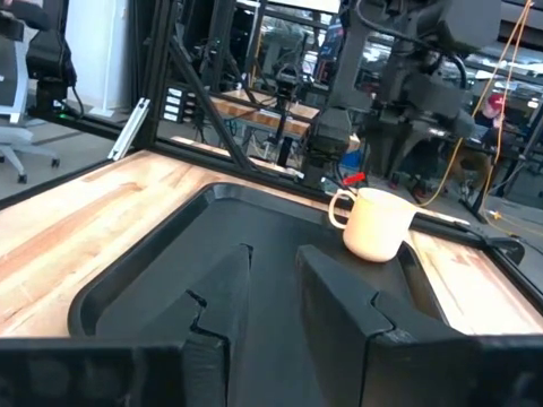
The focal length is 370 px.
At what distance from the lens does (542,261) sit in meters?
3.287

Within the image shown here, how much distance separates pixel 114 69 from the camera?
3.672 meters

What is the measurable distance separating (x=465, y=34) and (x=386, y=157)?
16.2cm

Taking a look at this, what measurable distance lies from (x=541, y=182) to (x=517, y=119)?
833 mm

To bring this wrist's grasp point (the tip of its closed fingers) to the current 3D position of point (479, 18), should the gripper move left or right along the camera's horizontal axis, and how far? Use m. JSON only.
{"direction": "right", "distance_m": 0.206}

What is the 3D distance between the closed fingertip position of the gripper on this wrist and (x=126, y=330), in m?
0.263

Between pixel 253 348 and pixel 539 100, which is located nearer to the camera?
pixel 253 348

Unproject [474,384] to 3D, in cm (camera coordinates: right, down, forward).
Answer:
(2.0, 1.8, 3.7)

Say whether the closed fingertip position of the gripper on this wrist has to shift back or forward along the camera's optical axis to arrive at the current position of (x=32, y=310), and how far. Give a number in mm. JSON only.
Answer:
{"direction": "forward", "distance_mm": 203}

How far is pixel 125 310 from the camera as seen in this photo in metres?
0.341

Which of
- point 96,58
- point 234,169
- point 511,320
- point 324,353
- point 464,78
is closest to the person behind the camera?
point 324,353

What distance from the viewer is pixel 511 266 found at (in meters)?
0.672

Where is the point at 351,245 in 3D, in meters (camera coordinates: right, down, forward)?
(0.120, 0.064, 0.566)

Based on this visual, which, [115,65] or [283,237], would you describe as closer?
[283,237]

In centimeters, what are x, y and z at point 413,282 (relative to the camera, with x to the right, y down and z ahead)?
(19.5, 10.9, 52.0)

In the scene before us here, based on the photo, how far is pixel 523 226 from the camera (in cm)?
394.7

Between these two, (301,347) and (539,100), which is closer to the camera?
(301,347)

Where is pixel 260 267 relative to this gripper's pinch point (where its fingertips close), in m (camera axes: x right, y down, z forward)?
(-0.017, 0.065, 0.368)

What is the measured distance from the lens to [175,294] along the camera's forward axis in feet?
1.250

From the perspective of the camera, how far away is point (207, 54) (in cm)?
204.1

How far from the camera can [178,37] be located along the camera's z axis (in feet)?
2.515

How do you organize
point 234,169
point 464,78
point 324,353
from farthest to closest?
1. point 234,169
2. point 464,78
3. point 324,353

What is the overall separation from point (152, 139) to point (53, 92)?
0.846ft

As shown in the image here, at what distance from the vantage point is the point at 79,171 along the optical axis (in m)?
0.614

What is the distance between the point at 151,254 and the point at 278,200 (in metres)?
0.309

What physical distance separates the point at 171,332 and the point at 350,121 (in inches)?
26.55

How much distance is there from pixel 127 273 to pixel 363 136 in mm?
352
